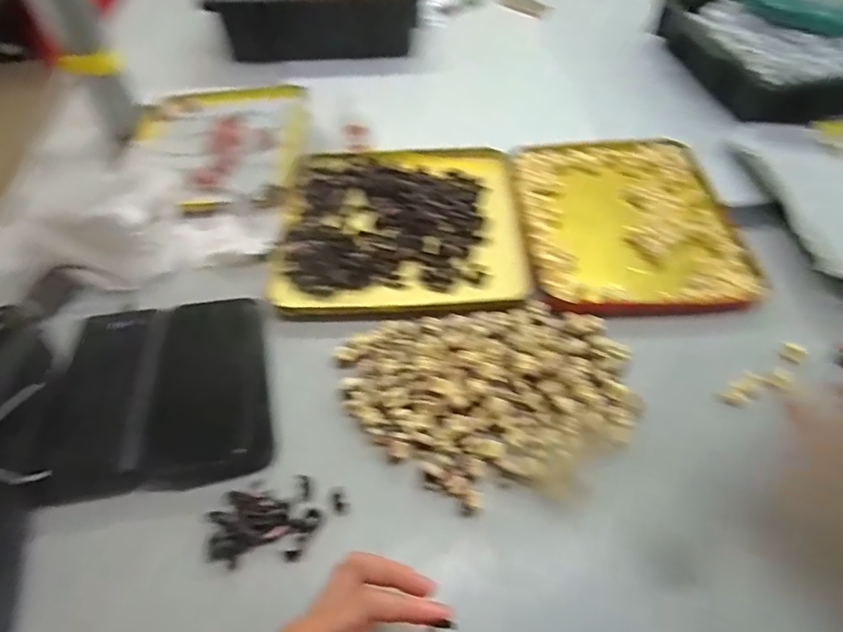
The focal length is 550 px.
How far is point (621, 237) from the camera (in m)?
0.55
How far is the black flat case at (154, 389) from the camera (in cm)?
43.5
